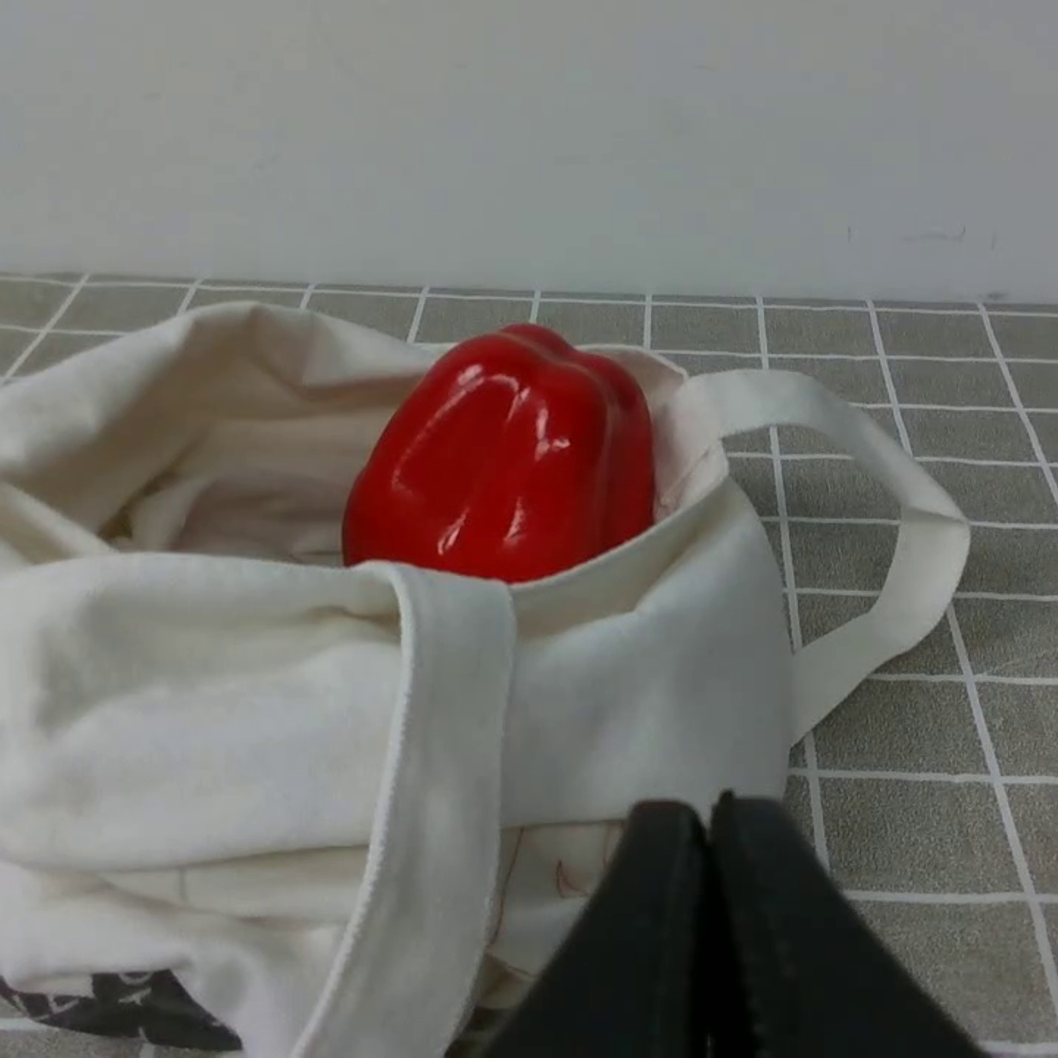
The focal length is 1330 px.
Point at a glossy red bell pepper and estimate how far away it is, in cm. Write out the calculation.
Position in the image: (504, 459)
Opposite edges: (380, 438), (655, 468)
Size in the image = sqrt((655 - 380)^2 + (468 - 438)^2) = 277 px
True size ≈ 7.2 cm
Distance from the camera = focal length * true size / size in the image = 1330 * 7.2 / 277 = 34.6 cm
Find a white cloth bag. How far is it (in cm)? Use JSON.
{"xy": [210, 691], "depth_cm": 24.7}
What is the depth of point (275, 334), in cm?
36.4
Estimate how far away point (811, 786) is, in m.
0.352
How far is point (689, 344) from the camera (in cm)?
54.3
